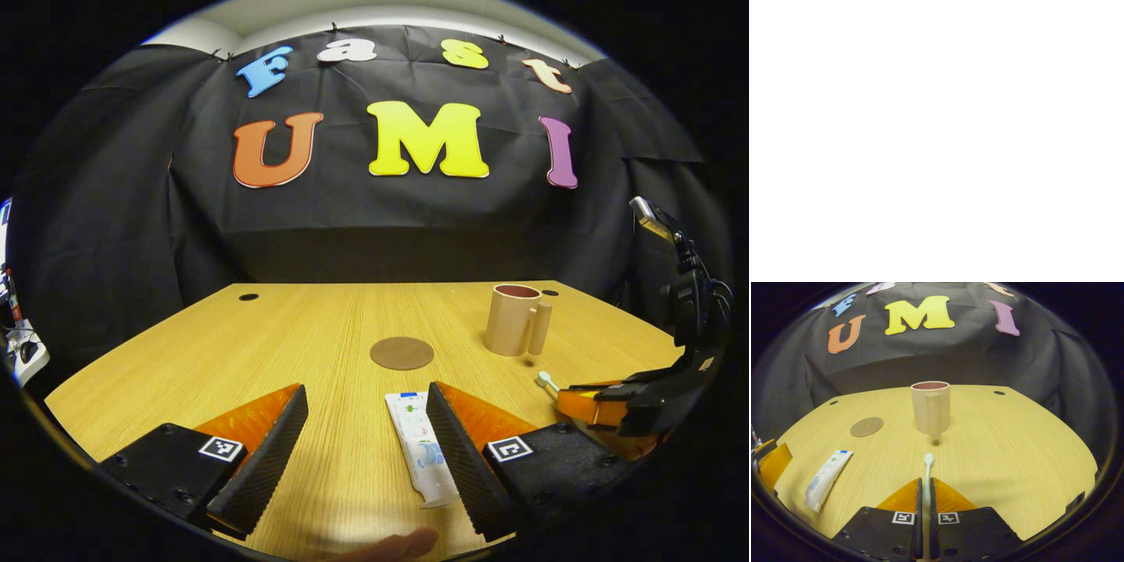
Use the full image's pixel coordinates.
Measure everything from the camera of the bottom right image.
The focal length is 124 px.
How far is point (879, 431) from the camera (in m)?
0.274
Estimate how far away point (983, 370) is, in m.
0.536
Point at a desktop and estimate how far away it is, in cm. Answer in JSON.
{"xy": [1009, 445], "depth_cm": 20.3}
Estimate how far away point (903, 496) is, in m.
0.100
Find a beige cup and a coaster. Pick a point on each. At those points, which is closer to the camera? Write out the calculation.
Beige cup: pixel (930, 407), depth ≈ 18.4 cm
Coaster: pixel (867, 426), depth ≈ 29.8 cm
Depths: 18.4 < 29.8
Closer to the camera: beige cup
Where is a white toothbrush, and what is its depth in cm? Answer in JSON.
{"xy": [927, 464], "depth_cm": 17.8}
